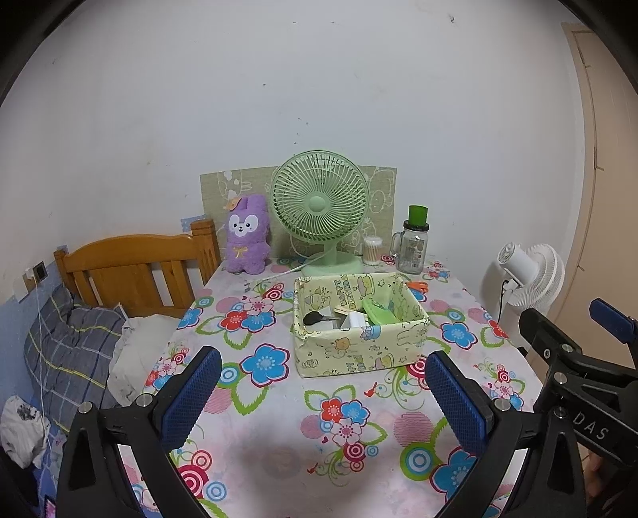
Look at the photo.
From where the camera is, is the purple plush toy seen at column 245, row 235 the more distant one compared to the green flat case seen at column 379, row 313? Return JSON.
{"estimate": true}
Tell me the distance from the viewpoint to the green cap seen at column 417, row 214. (Unit: millimeters) Return JSON.
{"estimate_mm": 592}
In terms of distance to the camera, which is greater: the table seen at column 279, row 418 or the wooden headboard seen at column 132, row 267? Return JSON.
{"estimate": "wooden headboard"}
At what distance from the camera does the pale yellow fabric box seen at column 359, row 351 appear? (Unit: millimeters) Return JSON.
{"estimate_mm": 335}
Please report the distance between the lens and the patterned board seen at column 379, row 191. (Unit: millimeters) Return JSON.
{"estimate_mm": 695}
Estimate how far the patterned board seen at column 379, row 191 lies from the wooden headboard seen at column 132, row 267 in the physical scene. (Unit: millimeters) Return JSON.
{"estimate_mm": 917}
The point at column 288, row 85 closer than 300 mm to the lens? Return JSON.
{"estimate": false}
